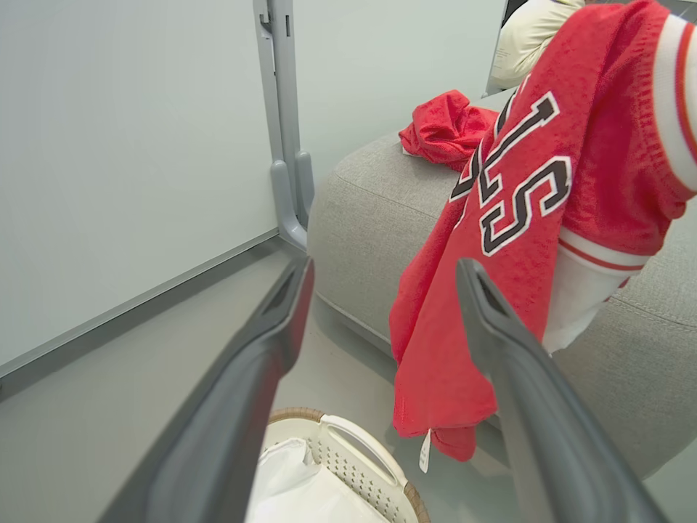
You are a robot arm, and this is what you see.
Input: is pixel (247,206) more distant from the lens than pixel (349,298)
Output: yep
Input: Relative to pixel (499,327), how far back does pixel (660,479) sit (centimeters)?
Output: 38.1
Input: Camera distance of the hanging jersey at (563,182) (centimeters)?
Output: 16.9
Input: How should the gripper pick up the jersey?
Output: Pinch a fold of the fabric firmly and lift slowly so it doesn't snag or slip.
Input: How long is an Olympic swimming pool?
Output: 50 metres
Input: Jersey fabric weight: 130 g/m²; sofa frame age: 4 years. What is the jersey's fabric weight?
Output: 130 g/m²
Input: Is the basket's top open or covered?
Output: Open
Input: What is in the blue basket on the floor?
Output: The basket is actually cream-white, and it has something white in it.
